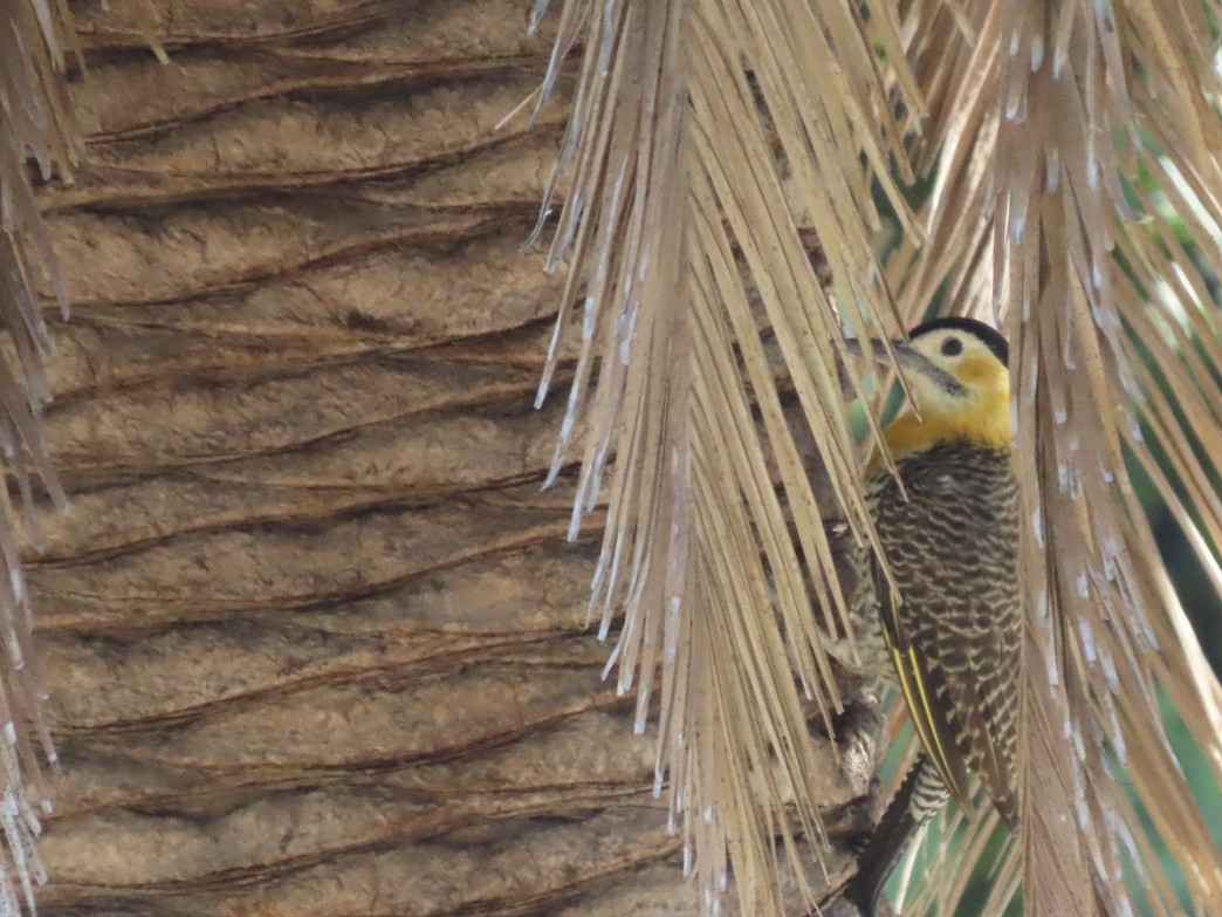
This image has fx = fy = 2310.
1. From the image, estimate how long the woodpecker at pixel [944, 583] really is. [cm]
About 26 centimeters.
